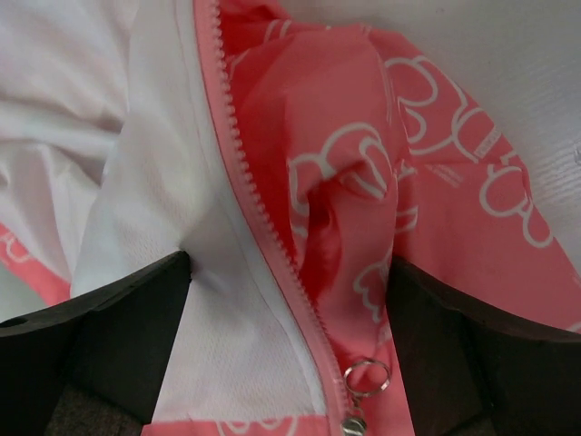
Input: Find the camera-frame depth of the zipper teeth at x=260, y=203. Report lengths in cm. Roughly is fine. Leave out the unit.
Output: 12
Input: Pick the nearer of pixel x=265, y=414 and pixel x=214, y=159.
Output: pixel x=214, y=159
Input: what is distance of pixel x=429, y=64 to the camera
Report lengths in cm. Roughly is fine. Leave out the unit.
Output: 15
